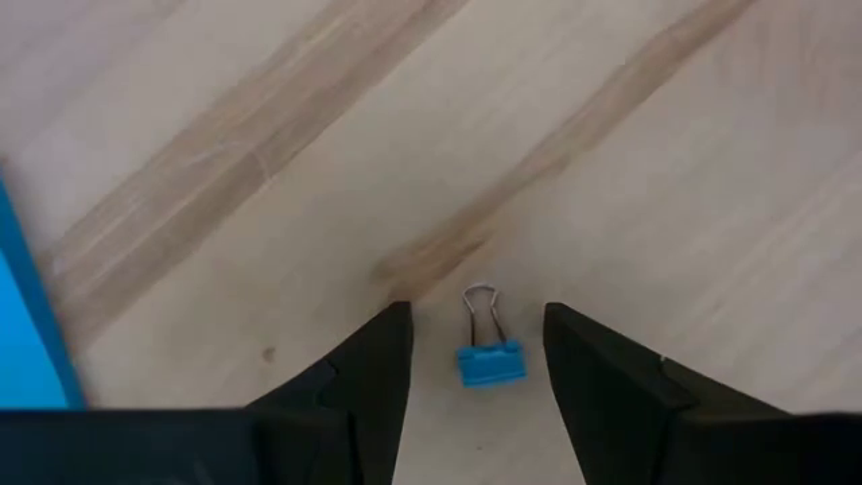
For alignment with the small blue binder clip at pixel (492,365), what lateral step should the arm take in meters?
0.004 meters to the right, approximately.

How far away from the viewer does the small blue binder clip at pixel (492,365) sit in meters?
I'd say 0.103 meters.

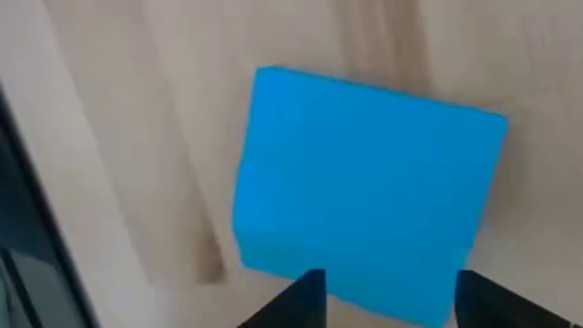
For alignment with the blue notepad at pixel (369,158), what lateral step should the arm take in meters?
0.004 meters to the left, approximately.

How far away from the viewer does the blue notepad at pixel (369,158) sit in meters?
I'd say 0.127 meters.

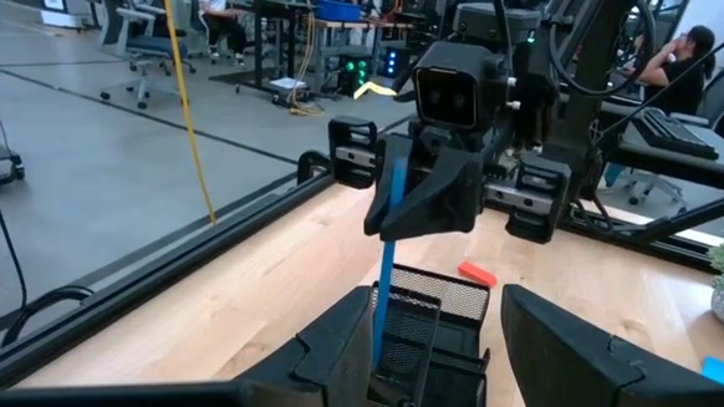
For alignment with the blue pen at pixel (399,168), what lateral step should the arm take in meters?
0.012 meters to the left, approximately.

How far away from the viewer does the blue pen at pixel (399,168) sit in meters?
I'd say 0.253 meters.

